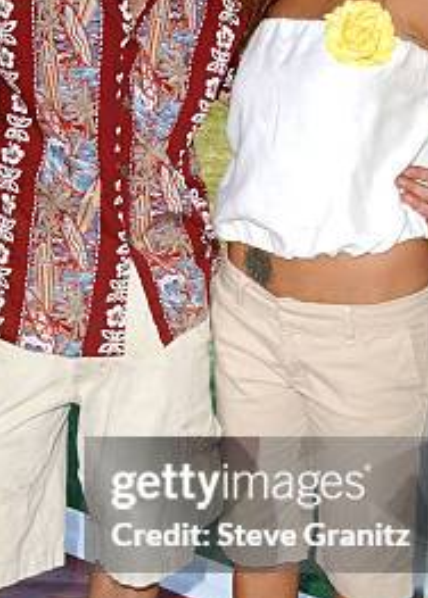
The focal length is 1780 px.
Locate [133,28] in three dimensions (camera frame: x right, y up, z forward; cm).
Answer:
(-12, 42, 273)

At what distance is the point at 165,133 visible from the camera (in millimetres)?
2792

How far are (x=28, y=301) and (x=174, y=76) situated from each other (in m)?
0.42

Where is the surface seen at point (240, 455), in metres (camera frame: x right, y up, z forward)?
(0.04, -0.25, 2.89)

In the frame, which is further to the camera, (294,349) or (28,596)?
(28,596)

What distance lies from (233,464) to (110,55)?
2.30ft

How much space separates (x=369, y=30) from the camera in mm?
2636

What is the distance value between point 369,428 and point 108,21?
75cm

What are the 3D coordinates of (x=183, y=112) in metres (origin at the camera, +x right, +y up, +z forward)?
(-0.05, 0.30, 2.81)

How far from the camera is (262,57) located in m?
2.80

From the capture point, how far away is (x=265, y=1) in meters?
2.87

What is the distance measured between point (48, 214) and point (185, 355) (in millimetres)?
322

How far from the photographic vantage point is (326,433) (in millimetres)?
2827

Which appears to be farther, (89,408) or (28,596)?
(28,596)

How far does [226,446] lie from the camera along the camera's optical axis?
291 centimetres

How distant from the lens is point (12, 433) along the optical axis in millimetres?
2804

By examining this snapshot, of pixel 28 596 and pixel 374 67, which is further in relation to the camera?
pixel 28 596

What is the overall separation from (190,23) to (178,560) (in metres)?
0.89

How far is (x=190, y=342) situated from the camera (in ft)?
9.37

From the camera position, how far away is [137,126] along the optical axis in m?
2.77

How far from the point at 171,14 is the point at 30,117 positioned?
0.28m
